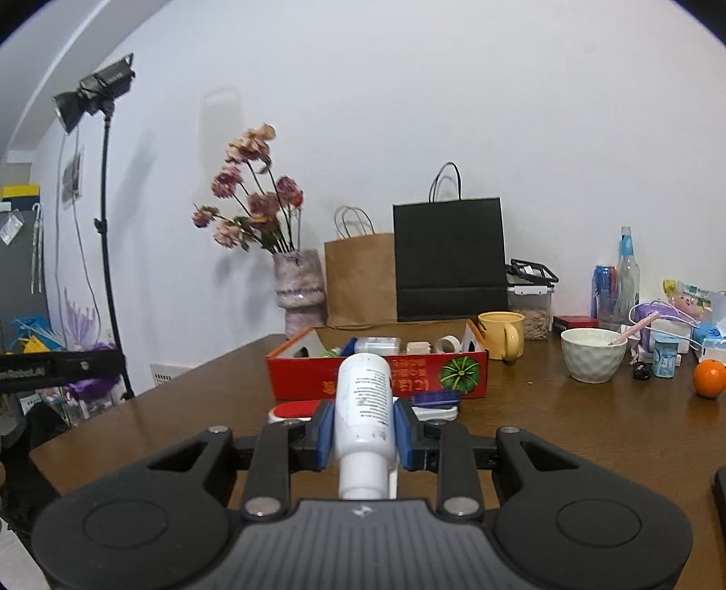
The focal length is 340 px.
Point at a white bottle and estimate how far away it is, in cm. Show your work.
Location: (365, 406)
Endpoints: (334, 429), (394, 424)
Apparent size = sqrt((394 - 334)**2 + (429 - 424)**2) = 60 px
Real size ~ 2.2 cm
Distance = focal length * real size / apparent size = 340 * 2.2 / 60 = 12.5 cm
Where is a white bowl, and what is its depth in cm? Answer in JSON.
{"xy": [591, 354], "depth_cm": 42.1}
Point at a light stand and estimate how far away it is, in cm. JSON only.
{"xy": [103, 224], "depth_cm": 79.9}
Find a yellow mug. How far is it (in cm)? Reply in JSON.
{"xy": [501, 334], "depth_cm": 59.5}
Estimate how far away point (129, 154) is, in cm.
116.1
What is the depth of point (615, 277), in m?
0.66
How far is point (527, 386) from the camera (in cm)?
47.6
